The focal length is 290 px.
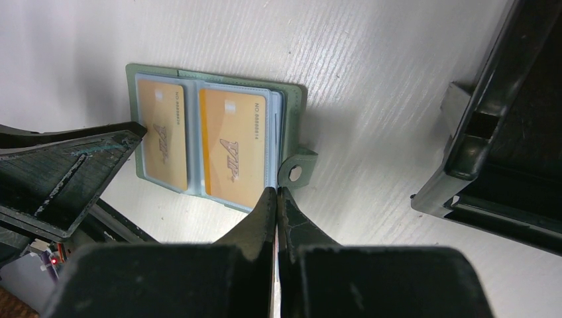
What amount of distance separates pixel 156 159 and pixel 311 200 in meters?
0.14

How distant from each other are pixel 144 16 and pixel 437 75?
212 mm

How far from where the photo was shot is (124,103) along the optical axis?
0.848ft

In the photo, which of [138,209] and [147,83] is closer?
[147,83]

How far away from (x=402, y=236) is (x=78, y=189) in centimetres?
22.8

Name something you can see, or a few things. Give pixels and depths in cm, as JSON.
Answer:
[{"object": "open card holder", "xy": [295, 112], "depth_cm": 19.1}, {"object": "counter", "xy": [371, 59], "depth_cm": 16.6}]

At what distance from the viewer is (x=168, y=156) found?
0.24 metres

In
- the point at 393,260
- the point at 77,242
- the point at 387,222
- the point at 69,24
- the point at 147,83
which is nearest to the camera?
the point at 393,260

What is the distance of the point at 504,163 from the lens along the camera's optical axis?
14.8cm

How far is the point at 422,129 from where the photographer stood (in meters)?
0.17

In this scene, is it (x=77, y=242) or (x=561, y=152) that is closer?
(x=561, y=152)

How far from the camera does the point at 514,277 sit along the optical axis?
0.17m

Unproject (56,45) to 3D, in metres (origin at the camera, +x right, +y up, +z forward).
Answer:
(-0.215, 0.110, 0.273)

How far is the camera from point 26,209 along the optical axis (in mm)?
185

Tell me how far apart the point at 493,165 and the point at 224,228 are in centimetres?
20.2

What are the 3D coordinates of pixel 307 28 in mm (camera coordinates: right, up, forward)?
(17, 80, 175)

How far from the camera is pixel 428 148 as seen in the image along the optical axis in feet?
0.55

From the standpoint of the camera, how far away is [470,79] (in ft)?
0.49
